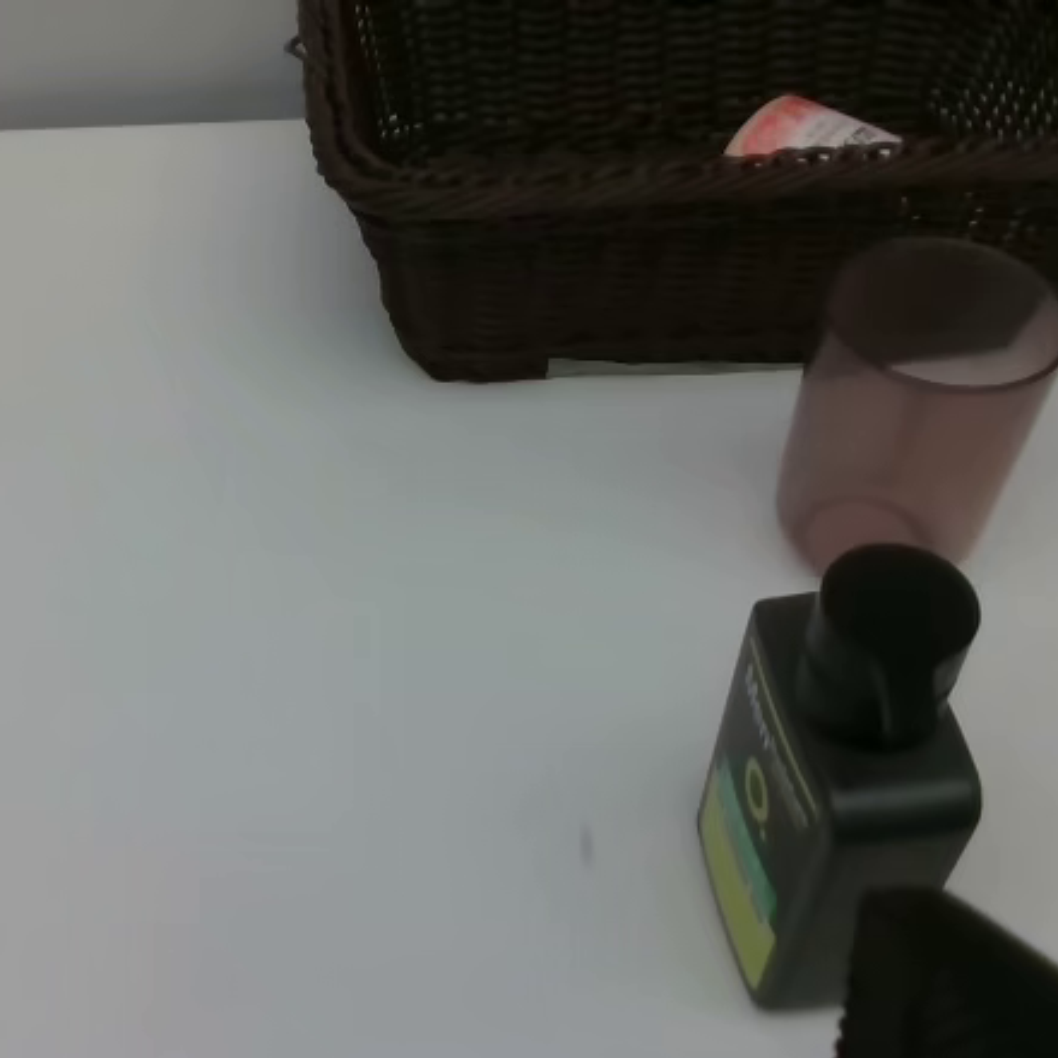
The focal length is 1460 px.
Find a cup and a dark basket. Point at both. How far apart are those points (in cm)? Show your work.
Cup: at (948, 337), depth ~ 44.8 cm
Dark basket: at (549, 217), depth ~ 47.2 cm
Offset in the image plane ~ 12.5 cm
Depth offset = 47.2 - 44.8 = 2.4 cm
Total distance = sqrt(offset in the image plane**2 + depth offset**2) = sqrt(12.5**2 + 2.4**2) = 12.7 cm
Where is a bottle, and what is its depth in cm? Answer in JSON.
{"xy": [842, 794], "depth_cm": 31.4}
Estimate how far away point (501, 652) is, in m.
0.465
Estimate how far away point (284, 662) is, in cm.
46.5
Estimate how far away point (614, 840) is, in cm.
42.1
